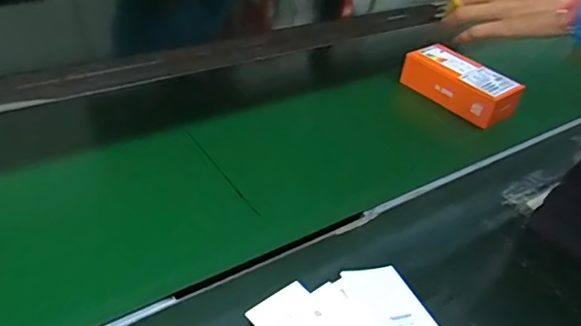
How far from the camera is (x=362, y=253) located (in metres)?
0.568

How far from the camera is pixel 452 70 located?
84.4 cm

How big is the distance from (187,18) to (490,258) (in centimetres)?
139.8

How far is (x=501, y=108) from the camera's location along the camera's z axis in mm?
810

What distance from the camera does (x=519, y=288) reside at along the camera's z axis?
0.592 meters

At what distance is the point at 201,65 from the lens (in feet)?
2.945

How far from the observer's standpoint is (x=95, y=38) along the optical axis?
1510 millimetres

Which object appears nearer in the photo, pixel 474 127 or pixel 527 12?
pixel 527 12

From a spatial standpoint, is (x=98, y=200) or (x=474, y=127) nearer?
(x=98, y=200)

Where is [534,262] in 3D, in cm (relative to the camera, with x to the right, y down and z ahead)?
(28.5, 11.6, 59.3)

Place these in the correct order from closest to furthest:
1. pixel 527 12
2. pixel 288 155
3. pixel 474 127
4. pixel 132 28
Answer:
pixel 527 12 < pixel 288 155 < pixel 474 127 < pixel 132 28

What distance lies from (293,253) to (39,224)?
278 millimetres

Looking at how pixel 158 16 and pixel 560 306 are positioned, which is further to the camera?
pixel 158 16

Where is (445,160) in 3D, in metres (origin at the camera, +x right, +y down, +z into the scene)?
(0.242, -0.003, 0.792)

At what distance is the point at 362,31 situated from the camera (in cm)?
104.7

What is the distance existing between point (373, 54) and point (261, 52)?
0.216 metres

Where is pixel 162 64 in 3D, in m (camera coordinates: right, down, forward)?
(-0.221, -0.171, 0.878)

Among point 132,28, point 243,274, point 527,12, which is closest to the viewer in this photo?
point 527,12

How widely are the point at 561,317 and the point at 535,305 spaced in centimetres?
2.9

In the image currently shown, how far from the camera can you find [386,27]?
3.482ft

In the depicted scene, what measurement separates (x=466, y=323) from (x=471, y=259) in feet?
0.273

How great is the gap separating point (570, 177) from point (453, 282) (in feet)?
0.595

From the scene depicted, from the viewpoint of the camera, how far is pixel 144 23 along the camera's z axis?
1600 millimetres
